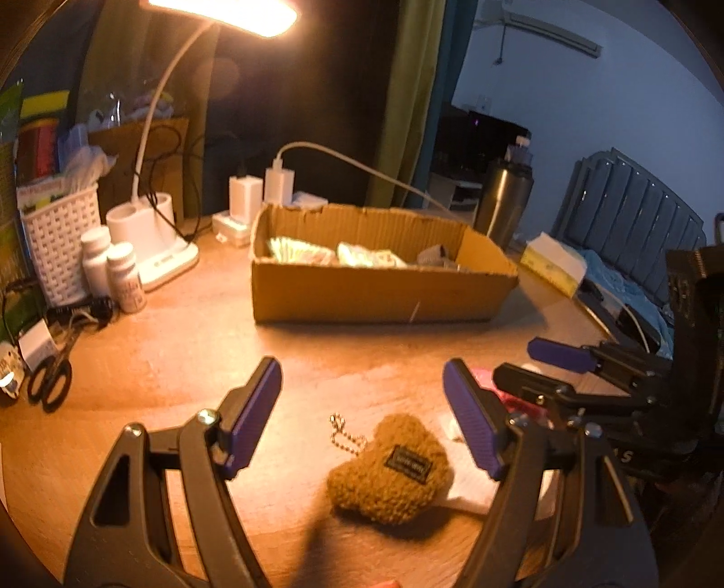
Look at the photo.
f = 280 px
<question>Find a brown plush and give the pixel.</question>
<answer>(392, 471)</answer>
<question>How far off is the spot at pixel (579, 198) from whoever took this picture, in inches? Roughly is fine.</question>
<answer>57 inches.</answer>
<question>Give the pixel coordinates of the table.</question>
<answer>(181, 362)</answer>
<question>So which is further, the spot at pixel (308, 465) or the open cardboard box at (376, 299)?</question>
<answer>The open cardboard box at (376, 299).</answer>
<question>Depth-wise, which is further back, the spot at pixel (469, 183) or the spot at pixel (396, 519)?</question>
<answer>The spot at pixel (469, 183).</answer>
